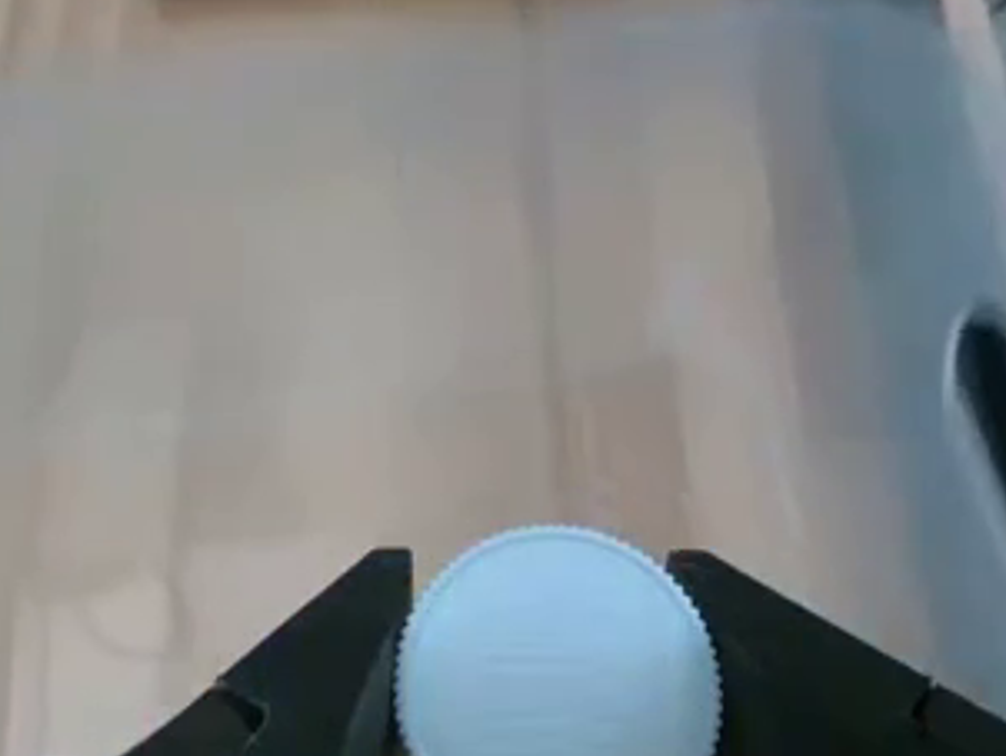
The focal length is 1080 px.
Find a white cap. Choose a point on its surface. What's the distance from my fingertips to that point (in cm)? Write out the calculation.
Where the fingertips would meet: pixel (557, 590), depth ≈ 10.9 cm
White cap: pixel (557, 661), depth ≈ 8.3 cm
Ahead = object depth − fingertip depth = 8.3 − 10.9 = -2.6 cm
Right of the fingertips ≈ -0.2 cm
Down from the fingertips ≈ 0.1 cm
Total distance = √(ahead² + right² + down²) = √((-2.6)² + (-0.2)² + 0.1²) = 2.6 cm
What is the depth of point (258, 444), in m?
0.20
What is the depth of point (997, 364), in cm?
20.0
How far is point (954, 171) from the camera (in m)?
0.22
